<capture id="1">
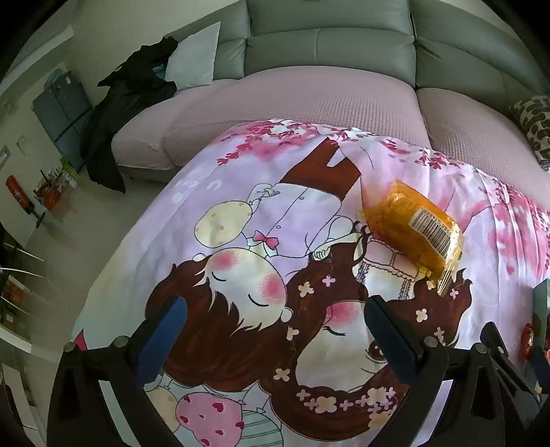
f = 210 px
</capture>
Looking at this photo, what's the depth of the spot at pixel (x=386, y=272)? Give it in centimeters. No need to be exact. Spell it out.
seventeen centimetres
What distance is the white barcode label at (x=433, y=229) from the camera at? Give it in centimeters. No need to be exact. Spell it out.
thirteen centimetres
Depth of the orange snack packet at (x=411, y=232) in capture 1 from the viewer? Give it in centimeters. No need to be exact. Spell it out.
fifteen centimetres
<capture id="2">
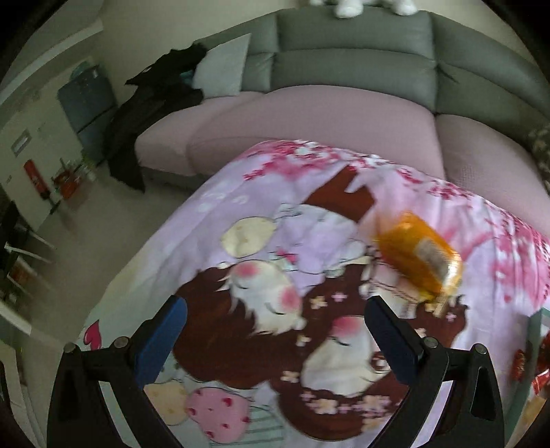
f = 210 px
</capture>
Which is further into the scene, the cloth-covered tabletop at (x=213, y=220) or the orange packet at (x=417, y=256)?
the cloth-covered tabletop
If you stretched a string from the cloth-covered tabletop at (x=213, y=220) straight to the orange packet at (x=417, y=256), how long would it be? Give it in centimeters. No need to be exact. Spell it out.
twenty-five centimetres
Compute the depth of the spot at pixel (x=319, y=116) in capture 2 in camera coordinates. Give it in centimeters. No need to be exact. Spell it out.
forty-nine centimetres
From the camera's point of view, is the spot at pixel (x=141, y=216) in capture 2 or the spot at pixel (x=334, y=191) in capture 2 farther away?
the spot at pixel (x=141, y=216) in capture 2
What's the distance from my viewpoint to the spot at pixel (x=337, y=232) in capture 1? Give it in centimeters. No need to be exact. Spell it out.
twenty centimetres
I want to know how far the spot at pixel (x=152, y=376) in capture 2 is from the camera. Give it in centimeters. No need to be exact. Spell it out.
six centimetres
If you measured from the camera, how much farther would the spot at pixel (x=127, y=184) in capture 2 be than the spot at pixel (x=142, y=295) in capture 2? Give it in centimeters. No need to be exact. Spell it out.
eighty-four centimetres
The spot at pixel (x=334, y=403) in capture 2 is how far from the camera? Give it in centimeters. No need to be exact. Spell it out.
thirteen centimetres
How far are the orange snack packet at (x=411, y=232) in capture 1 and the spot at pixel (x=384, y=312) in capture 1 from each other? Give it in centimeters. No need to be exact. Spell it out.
ten centimetres
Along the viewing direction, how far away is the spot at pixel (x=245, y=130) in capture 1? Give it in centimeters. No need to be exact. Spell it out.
thirty-five centimetres
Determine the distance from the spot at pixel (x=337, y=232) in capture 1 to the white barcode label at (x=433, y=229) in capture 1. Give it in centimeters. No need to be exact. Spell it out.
nine centimetres
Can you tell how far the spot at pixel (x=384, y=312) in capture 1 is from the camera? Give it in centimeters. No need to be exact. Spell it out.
eight centimetres
